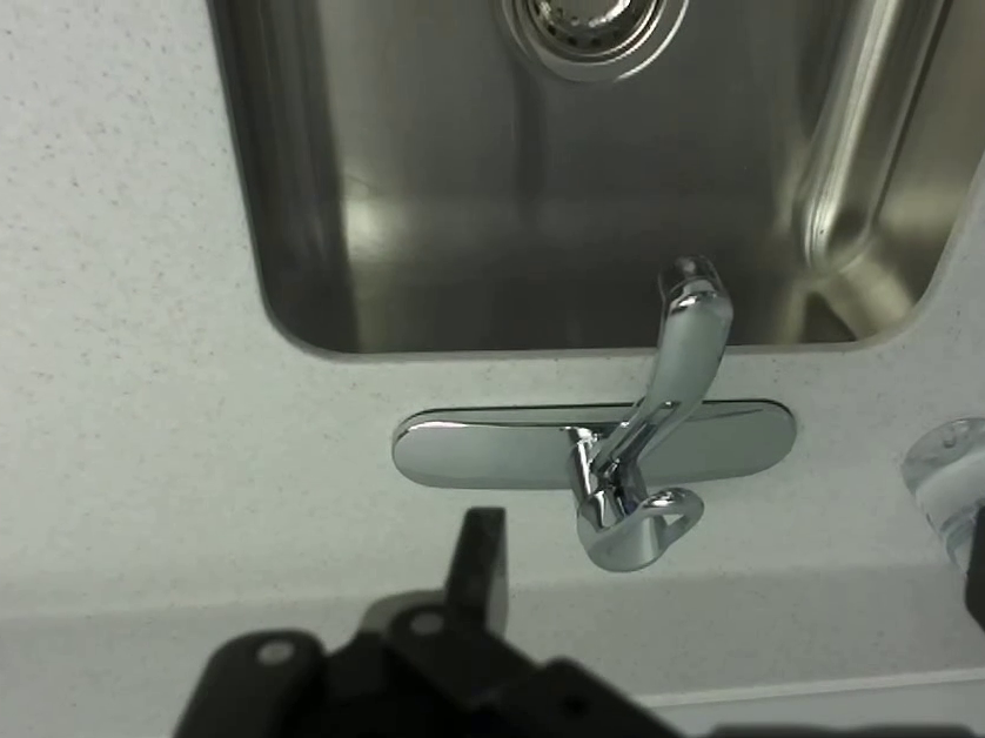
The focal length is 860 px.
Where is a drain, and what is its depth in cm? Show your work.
Pixel: (594, 39)
Edges: (515, 41), (669, 41)
Size in the image = 669 - 515 = 154 px
Real size ≈ 9.8 cm
Depth = focal length * real size / size in the image = 860 * 9.8 / 154 = 54.7 cm
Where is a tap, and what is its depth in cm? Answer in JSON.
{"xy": [636, 521], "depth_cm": 45.1}
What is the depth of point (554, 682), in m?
0.096
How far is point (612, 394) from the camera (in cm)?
52.1
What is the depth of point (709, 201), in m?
0.612
